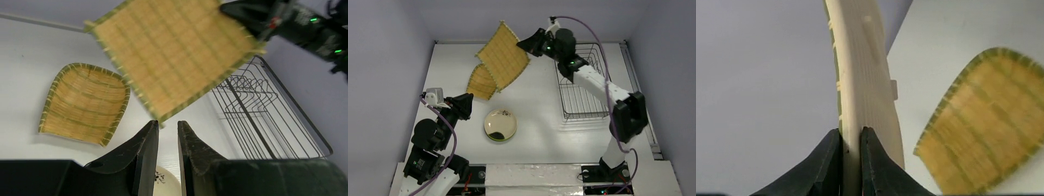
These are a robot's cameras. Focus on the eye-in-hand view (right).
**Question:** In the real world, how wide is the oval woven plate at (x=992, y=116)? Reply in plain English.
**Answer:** 7.9 inches wide.

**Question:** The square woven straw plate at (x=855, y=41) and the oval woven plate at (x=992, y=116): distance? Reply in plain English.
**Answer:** Roughly 13.6 inches in a straight line.

